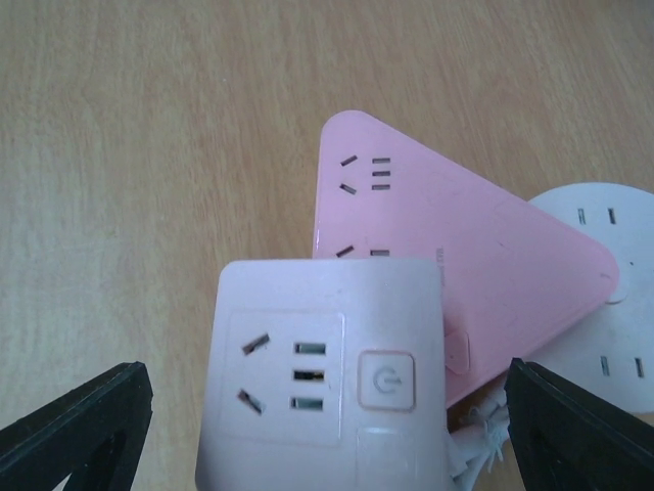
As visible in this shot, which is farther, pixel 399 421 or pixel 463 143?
pixel 463 143

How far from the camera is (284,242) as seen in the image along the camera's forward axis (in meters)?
0.196

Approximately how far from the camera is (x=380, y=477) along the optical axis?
8.5 centimetres

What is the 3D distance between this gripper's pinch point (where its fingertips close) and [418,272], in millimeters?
34

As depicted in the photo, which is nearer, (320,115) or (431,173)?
(431,173)

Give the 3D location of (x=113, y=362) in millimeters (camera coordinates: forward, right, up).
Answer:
(169, -89, -51)

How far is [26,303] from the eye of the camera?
0.170 metres

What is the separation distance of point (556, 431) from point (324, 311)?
5.3 centimetres

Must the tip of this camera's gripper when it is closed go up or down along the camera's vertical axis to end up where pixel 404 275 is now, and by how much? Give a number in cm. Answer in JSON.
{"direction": "up", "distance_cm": 2.6}

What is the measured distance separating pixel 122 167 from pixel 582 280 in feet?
0.670

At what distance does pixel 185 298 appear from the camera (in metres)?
0.181

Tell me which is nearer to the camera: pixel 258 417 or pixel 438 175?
pixel 258 417

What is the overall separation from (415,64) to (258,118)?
10.3cm

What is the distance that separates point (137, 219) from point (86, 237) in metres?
0.023

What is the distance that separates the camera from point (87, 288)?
175mm

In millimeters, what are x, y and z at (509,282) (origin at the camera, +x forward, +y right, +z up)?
(149, 69, -15)

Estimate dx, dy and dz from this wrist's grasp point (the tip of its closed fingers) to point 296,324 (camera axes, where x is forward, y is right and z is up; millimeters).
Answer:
(4, -7, 14)

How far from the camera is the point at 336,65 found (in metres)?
0.232

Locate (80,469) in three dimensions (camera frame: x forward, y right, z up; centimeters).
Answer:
(7.8, -4.8, -4.4)

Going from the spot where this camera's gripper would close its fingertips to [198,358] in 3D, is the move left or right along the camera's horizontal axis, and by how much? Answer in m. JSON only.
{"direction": "left", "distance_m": 0.055}

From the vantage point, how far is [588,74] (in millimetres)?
263

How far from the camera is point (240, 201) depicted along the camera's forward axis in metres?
0.199

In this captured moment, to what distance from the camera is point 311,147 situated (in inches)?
8.42

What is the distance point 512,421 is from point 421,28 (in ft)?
0.782

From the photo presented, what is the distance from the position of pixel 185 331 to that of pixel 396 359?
0.117 meters

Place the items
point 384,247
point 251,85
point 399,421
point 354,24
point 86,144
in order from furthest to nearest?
point 354,24, point 251,85, point 86,144, point 384,247, point 399,421

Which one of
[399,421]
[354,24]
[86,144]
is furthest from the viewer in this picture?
[354,24]
